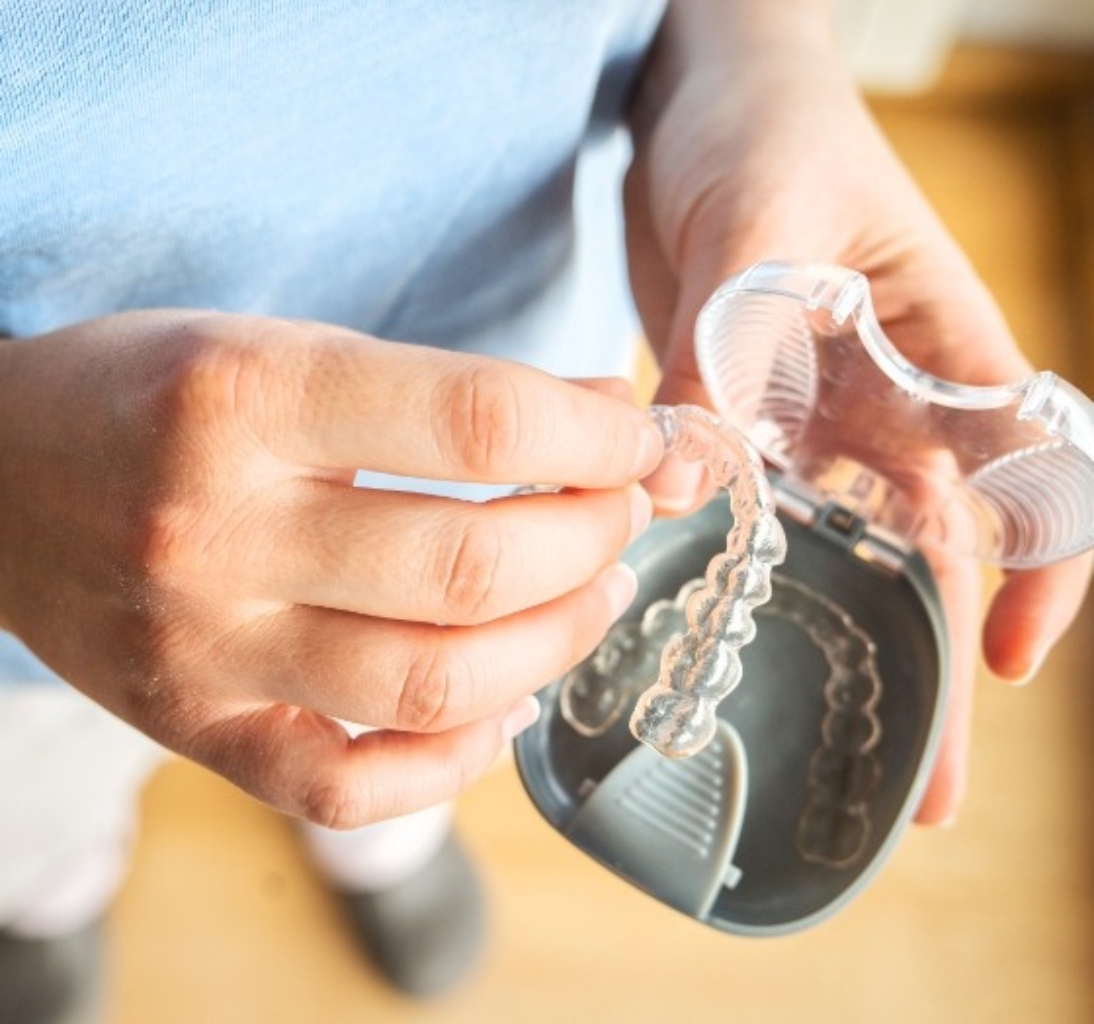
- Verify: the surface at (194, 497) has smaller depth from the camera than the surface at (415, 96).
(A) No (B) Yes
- (B)
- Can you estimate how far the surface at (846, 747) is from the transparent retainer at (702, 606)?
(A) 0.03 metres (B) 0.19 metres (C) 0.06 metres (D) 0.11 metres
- (C)
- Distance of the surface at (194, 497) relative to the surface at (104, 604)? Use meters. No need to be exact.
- 0.03 metres
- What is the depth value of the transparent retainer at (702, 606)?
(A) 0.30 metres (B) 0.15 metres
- (A)
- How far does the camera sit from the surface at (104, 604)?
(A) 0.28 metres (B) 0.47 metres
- (A)
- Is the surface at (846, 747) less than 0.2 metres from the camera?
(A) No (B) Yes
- (A)
